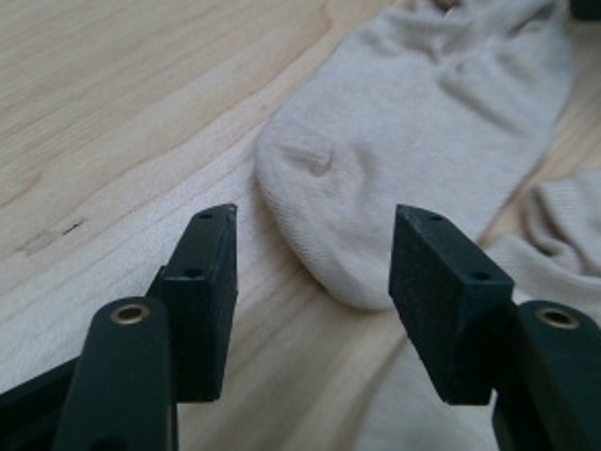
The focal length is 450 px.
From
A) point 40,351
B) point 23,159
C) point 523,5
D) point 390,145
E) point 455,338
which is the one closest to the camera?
point 455,338

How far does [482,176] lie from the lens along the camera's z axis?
15.9 cm

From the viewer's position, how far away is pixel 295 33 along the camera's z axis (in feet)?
0.586

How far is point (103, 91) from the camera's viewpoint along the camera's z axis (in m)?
0.149

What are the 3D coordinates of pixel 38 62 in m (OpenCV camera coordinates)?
(-0.093, -0.057, 0.150)

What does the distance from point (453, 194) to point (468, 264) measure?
0.081 metres

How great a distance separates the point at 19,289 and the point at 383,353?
99 mm

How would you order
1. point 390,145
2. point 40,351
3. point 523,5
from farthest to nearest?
point 523,5
point 390,145
point 40,351

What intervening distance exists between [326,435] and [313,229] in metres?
0.053

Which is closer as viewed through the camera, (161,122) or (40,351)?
(40,351)

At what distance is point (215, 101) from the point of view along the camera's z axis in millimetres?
155

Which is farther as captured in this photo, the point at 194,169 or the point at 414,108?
the point at 414,108

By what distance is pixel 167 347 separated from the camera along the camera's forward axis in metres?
0.062

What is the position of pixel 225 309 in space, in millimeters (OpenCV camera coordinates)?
(-14, 16, 85)

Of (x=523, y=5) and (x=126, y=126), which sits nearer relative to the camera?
(x=126, y=126)

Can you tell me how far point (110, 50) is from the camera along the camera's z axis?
159 millimetres

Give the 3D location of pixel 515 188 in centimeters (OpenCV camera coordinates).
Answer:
(7.4, -1.3, 15.9)

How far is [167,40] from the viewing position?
166 mm

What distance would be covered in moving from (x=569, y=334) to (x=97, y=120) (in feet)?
0.459

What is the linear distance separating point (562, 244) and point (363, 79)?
0.292ft

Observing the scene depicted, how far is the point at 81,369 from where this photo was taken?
0.056 m

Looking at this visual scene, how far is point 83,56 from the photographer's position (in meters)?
0.155

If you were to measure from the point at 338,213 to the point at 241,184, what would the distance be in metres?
0.033
